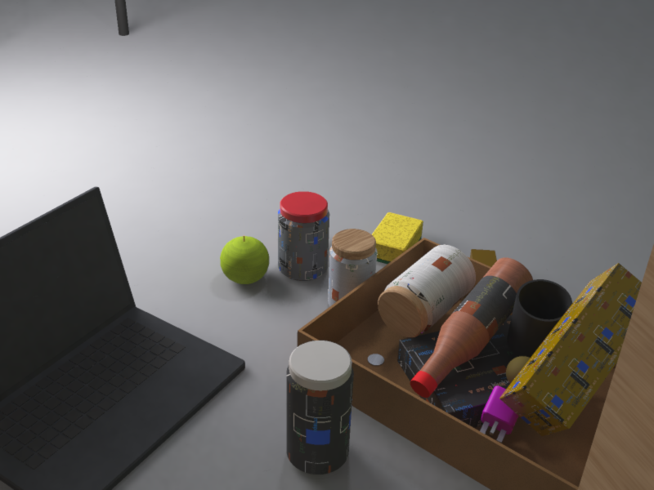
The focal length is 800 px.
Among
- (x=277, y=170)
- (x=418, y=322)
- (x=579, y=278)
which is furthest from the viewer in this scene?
(x=277, y=170)

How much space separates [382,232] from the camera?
1.33 m

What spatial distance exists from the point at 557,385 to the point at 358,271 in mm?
353

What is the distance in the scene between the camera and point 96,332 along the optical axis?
114.1cm

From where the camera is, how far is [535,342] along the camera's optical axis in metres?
1.04

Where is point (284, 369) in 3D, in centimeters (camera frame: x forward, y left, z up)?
(110.8, 5.9, -17.2)

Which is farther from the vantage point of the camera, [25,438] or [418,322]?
[418,322]

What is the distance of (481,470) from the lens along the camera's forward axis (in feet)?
3.10

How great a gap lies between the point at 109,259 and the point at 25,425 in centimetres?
25.9

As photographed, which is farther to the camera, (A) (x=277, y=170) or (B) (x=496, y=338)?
(A) (x=277, y=170)

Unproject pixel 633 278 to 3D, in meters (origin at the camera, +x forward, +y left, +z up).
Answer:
(0.961, -0.367, -0.041)

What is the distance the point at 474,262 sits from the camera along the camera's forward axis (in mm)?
1206

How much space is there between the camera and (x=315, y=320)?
1.08m

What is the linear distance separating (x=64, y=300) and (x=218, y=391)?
24.4cm

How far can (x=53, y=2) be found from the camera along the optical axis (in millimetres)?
2396

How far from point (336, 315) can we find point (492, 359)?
220 mm

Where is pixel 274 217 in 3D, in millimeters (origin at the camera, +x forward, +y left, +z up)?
(1433, 94, 49)

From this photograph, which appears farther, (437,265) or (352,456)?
(437,265)

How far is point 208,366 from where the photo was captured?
109.1cm

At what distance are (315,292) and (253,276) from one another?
0.334ft

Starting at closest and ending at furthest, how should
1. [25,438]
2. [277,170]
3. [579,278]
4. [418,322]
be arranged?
[25,438], [418,322], [579,278], [277,170]

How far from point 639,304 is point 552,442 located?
878 mm

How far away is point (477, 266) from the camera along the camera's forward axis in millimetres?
1205
